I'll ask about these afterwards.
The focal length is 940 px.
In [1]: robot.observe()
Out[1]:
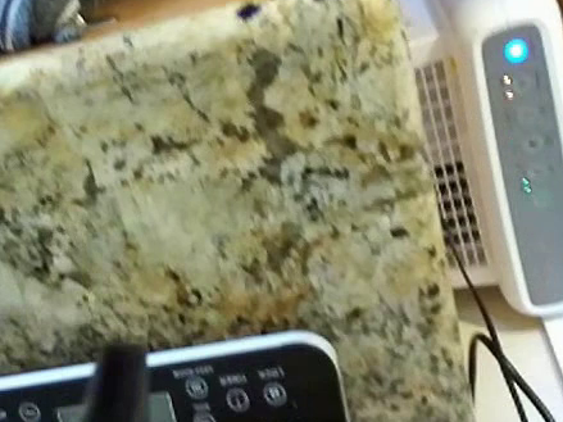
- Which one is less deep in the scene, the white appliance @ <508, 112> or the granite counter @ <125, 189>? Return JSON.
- {"result": "granite counter"}
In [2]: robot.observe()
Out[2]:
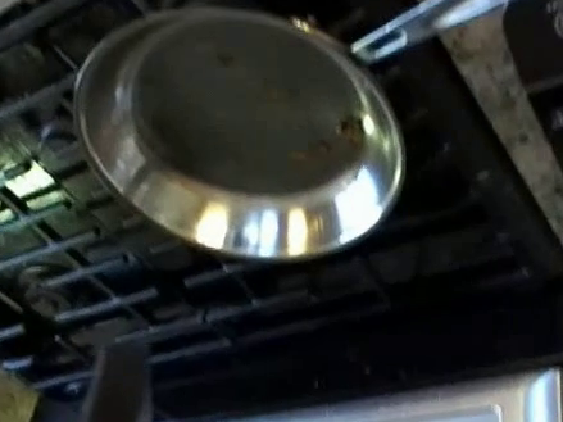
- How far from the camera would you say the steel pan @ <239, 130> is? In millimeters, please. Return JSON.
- {"result_mm": 808}
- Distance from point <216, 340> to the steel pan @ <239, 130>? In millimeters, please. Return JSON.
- {"result_mm": 357}
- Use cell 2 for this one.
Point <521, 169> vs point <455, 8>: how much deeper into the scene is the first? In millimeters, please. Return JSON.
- {"result_mm": 224}
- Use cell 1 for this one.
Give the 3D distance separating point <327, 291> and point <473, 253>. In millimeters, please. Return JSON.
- {"result_mm": 637}
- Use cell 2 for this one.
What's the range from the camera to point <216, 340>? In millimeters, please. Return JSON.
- {"result_mm": 1087}
